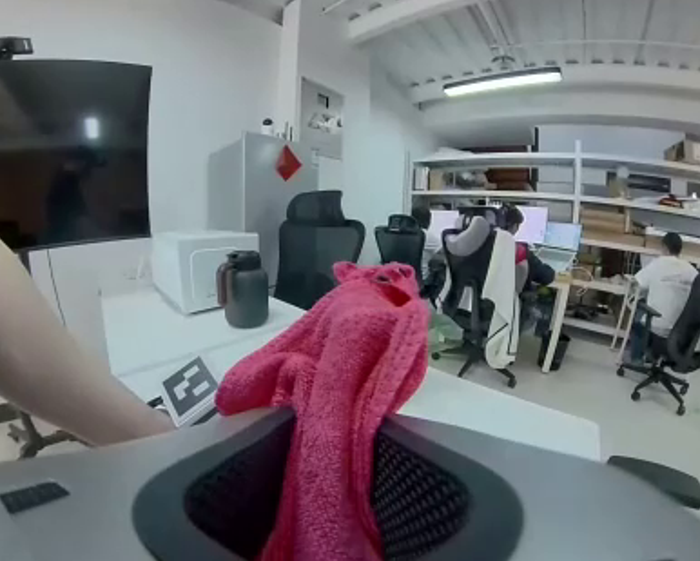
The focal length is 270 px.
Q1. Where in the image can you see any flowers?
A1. not in view

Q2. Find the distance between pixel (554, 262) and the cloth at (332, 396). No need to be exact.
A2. 258cm

